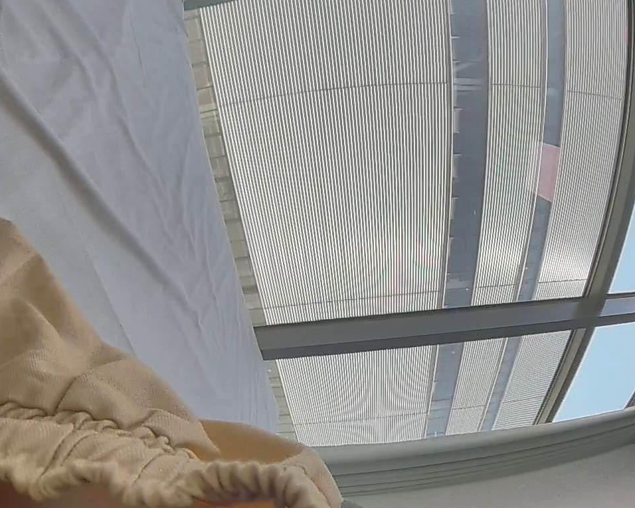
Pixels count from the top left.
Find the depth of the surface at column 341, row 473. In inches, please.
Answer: 64.1 in.
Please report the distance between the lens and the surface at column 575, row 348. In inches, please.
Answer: 59.1 in.
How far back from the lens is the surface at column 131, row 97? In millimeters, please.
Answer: 612 mm.
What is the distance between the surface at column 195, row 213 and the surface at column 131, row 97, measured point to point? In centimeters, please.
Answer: 35.7 cm.
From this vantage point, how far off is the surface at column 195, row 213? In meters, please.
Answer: 0.906 m.
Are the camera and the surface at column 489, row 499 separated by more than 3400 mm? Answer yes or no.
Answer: No.
